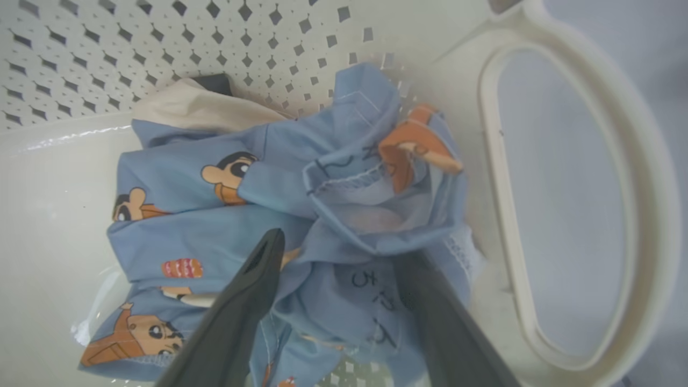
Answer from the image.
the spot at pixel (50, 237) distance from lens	0.143 m.
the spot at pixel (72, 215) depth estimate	0.148 m.
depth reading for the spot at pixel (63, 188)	0.144 m.
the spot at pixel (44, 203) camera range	0.139 m.
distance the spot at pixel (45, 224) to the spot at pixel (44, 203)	0.013 m.
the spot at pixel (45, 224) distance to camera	0.142 m.
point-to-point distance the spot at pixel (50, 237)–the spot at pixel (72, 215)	0.016 m.
